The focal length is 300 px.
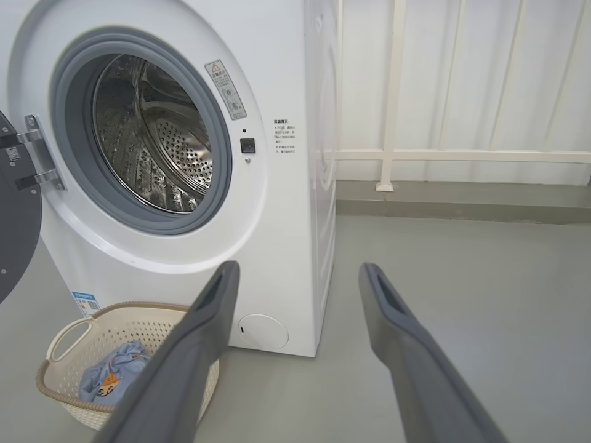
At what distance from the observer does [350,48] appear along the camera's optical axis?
1.119 meters

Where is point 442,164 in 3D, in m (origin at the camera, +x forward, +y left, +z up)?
(1.326, -0.630, 0.246)

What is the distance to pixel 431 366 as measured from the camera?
68 mm

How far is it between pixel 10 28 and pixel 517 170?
1.581 meters

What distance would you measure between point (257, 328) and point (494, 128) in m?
1.096

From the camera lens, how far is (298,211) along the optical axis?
0.472 metres

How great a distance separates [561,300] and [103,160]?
3.619 feet

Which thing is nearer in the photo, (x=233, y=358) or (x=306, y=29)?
(x=306, y=29)

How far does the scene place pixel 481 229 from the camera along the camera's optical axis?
1.114 metres

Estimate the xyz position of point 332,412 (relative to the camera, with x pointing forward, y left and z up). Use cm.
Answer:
(55.1, -6.7, -34.3)

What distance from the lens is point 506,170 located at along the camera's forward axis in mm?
1273

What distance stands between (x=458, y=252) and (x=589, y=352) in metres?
0.414

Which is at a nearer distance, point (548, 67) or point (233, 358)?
point (233, 358)

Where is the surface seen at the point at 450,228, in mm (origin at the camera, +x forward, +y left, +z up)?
(1136, -570, -25)

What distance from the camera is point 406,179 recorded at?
1.391m

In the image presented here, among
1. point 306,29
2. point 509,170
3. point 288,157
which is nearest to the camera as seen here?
point 306,29

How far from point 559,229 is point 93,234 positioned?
1415 millimetres

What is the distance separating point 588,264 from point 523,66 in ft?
2.227

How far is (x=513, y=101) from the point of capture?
3.576ft

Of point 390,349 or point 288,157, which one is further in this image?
point 288,157

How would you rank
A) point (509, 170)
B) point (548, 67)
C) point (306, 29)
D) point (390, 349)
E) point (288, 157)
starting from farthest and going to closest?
point (509, 170) → point (548, 67) → point (288, 157) → point (306, 29) → point (390, 349)

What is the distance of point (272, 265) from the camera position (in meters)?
0.532

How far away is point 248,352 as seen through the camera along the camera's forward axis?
2.219ft
